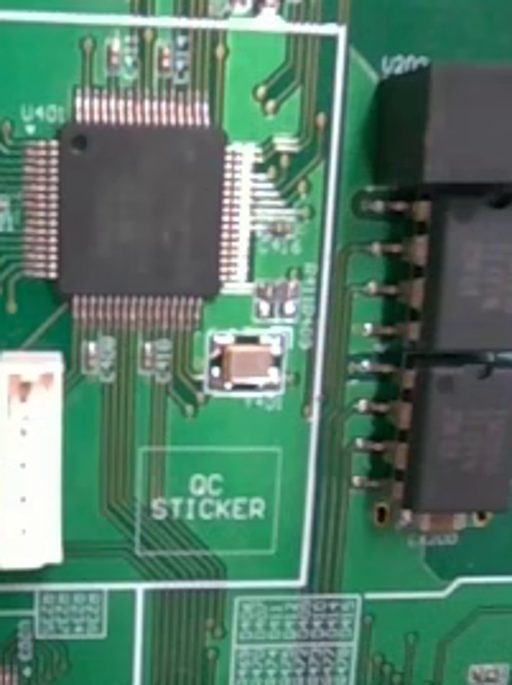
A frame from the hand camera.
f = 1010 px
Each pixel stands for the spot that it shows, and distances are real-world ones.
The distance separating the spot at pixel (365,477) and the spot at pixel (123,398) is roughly 17 millimetres.
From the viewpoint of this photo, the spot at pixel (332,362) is 66 millimetres away.
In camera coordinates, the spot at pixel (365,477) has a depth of 67 millimetres.
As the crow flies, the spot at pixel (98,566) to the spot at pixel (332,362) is 20 millimetres.
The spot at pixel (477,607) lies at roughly 70 millimetres from the camera.
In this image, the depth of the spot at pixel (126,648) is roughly 65 millimetres.
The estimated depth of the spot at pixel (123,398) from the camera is 63 millimetres.
